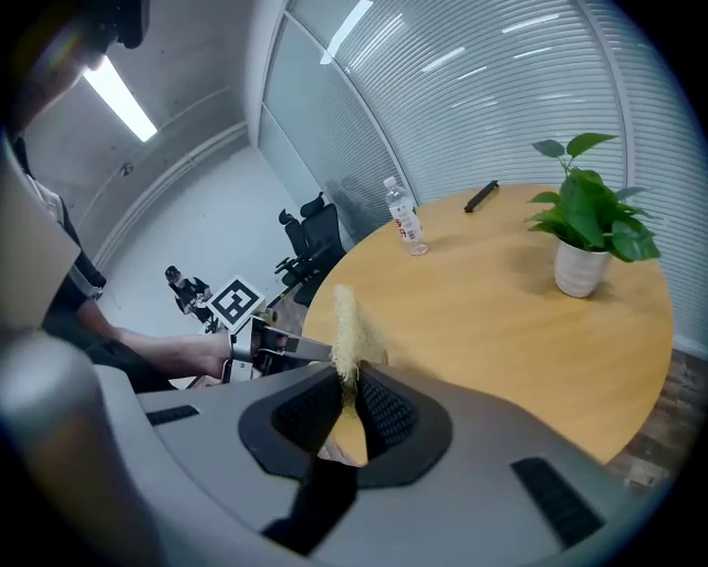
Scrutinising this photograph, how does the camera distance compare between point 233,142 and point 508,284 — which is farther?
point 233,142

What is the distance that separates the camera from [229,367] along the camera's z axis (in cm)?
18.7

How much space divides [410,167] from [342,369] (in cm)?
108.1

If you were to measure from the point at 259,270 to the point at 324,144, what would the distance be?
7.129ft

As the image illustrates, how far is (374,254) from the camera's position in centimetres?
63.8

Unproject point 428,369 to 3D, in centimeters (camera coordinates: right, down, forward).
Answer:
(11.5, 13.8, 22.6)

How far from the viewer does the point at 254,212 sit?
2371 millimetres

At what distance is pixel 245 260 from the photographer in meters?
2.45

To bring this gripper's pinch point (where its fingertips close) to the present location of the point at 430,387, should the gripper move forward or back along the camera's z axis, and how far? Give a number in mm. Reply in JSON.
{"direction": "back", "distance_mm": 38}

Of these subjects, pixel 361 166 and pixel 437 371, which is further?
pixel 361 166

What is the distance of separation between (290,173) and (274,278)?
66.12 inches

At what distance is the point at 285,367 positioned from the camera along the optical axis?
0.705 ft

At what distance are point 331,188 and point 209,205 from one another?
213.8 centimetres

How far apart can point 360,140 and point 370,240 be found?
30.49 inches

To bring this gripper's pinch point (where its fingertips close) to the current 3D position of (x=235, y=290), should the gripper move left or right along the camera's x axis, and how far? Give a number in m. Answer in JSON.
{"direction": "left", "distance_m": 0.164}

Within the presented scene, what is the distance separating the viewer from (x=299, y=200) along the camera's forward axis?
2.39 m

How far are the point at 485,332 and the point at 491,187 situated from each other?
62.4 cm

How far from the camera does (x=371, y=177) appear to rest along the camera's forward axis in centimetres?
113.1

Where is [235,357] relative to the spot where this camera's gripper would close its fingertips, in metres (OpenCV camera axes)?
(-0.144, 0.046, 0.068)

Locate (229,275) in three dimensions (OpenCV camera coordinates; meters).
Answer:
(-2.051, -0.073, 2.375)

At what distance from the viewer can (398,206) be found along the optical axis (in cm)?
39.2

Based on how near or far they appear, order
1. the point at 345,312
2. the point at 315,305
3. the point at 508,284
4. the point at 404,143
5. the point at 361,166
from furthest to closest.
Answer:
1. the point at 361,166
2. the point at 404,143
3. the point at 315,305
4. the point at 508,284
5. the point at 345,312

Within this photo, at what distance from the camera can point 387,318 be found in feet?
1.17

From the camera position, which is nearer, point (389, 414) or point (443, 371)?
point (389, 414)

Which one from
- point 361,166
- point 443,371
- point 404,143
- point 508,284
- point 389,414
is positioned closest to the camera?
point 389,414

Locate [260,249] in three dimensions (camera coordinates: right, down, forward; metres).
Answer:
(-1.546, -0.494, 2.524)

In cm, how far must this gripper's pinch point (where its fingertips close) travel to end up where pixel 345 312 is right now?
3.1
